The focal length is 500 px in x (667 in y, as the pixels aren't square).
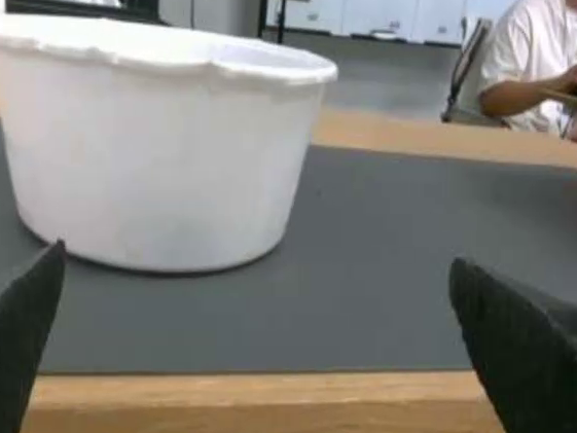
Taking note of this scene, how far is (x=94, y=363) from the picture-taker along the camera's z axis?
0.222m

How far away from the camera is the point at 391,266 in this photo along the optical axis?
0.376m

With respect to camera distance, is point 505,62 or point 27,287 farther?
point 505,62

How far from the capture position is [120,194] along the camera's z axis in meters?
0.270

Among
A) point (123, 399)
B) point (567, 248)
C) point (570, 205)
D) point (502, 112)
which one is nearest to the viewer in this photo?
point (123, 399)

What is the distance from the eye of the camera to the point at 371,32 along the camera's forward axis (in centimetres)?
312.4

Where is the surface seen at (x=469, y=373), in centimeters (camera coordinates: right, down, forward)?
(9.8, 6.5, 28.4)

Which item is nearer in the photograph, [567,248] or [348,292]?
[348,292]

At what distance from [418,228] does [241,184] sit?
0.211 metres

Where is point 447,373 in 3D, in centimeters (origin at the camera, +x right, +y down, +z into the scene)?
(8.5, 6.4, 27.9)

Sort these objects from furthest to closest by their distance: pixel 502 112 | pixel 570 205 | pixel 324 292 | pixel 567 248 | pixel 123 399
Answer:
pixel 502 112 > pixel 570 205 > pixel 567 248 > pixel 324 292 > pixel 123 399

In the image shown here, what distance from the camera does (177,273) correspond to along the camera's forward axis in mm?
305

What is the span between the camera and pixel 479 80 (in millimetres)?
2275

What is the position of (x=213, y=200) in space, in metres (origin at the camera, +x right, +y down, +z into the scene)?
(-0.044, -0.007, 0.290)

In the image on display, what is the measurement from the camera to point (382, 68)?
3.408 metres

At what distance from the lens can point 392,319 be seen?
0.312m

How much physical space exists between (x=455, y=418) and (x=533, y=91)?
195.5 cm

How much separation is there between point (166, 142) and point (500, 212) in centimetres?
39.1

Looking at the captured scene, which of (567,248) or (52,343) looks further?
(567,248)

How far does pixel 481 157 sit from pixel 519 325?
0.698 metres

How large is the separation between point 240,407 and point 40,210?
155 mm

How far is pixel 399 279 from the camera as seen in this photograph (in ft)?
1.177

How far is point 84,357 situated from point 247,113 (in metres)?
0.129
